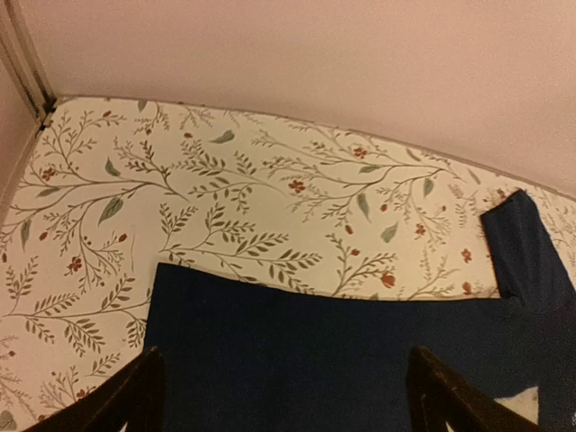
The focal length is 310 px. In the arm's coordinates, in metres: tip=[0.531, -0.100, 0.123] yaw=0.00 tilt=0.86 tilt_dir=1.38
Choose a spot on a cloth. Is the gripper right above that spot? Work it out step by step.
Cloth: at (261, 357)
Going straight down, the gripper lands at: (247, 347)
Offset right in the image ≈ 0.012 m
Offset up in the image ≈ -0.008 m
Image right, in the arm's axes = (cos(yaw), sin(yaw)) = (cos(0.00), sin(0.00)) = (1.000, 0.000)
Image up, in the arm's axes = (-sin(yaw), cos(yaw)) = (0.000, 1.000)
Move = offset right · image right + offset up · image up = 0.012 · (1.000, 0.000) + (-0.008) · (0.000, 1.000) = (0.012, -0.008) m
New position = tip + move = (0.531, -0.100) + (0.012, -0.008) = (0.543, -0.108) m
Distance to move = √(0.012² + (-0.008)²) = 0.014 m
Lined up (within 0.02 m)? 0.014 < 0.02, so yes
